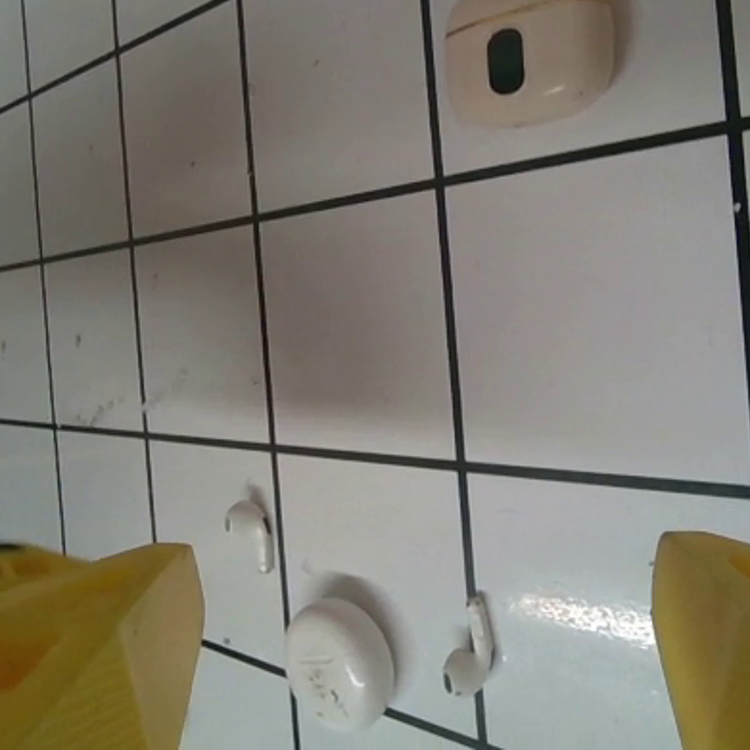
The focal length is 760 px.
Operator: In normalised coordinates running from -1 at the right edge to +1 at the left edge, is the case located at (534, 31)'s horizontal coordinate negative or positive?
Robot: Negative.
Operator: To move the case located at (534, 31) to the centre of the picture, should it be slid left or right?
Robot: Left.
